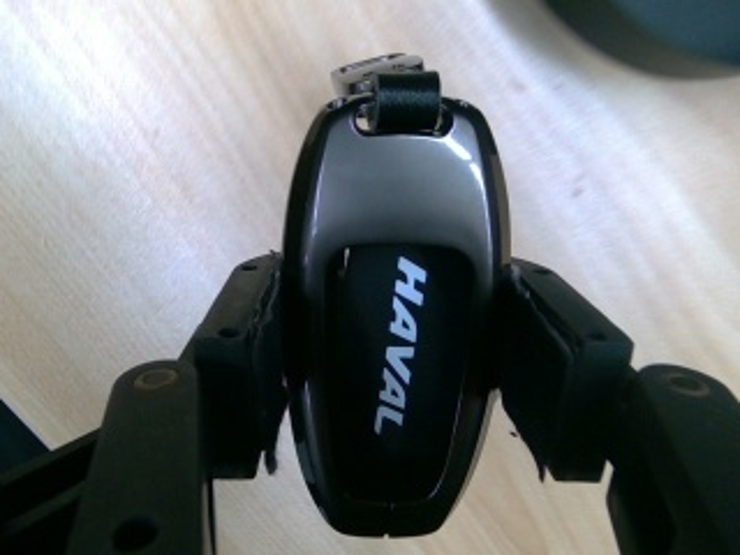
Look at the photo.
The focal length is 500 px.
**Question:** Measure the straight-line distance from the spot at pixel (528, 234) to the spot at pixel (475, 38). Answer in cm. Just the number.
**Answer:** 7.0

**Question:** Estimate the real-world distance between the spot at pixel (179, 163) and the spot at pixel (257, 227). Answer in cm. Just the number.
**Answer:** 3.4

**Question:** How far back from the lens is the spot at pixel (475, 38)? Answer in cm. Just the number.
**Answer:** 16.6

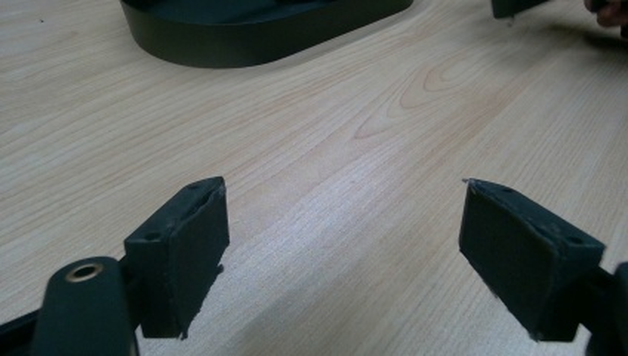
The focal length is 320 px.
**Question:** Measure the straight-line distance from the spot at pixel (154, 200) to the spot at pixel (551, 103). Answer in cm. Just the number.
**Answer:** 26.7

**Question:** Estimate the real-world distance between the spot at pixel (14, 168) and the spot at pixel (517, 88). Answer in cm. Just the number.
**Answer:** 31.9

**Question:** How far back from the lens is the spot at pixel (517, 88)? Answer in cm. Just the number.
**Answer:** 23.9

